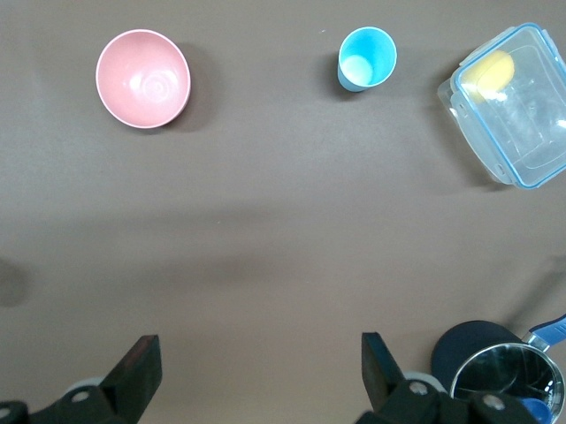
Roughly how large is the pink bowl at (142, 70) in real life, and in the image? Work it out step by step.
Actual size ~ 13.5 cm
Edge pixels: (110, 111), (175, 46)
Size in the image = sqrt((175 - 110)**2 + (111 - 46)**2) = 92 px
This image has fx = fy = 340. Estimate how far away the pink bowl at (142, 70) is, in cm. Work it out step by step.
Depth = focal length * actual size / size in the image = 340 * 13.5 / 92 = 49.9 cm
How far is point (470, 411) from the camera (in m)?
0.10
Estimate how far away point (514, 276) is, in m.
0.57
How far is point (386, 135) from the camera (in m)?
0.54
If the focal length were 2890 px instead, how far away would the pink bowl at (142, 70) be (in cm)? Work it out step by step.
Depth = focal length * actual size / size in the image = 2890 * 13.5 / 92 = 424.1 cm
